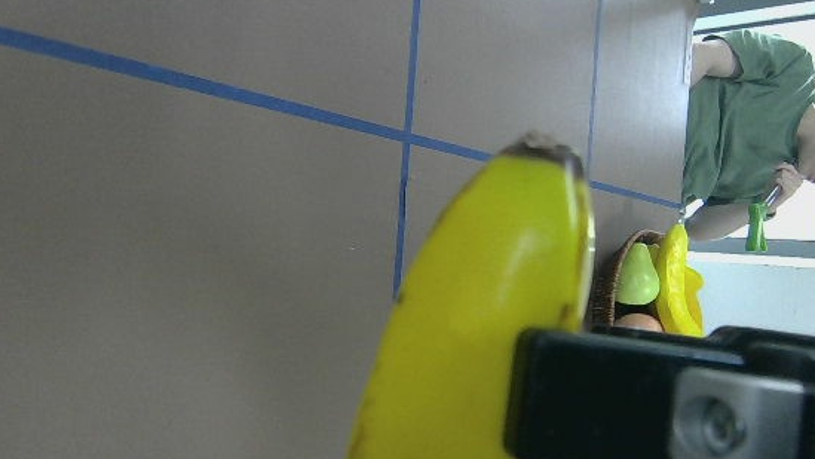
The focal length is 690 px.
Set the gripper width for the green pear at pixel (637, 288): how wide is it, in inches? 2.1 in.
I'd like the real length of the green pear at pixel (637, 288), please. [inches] 3.4 in.
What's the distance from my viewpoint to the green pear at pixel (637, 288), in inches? 37.8 in.
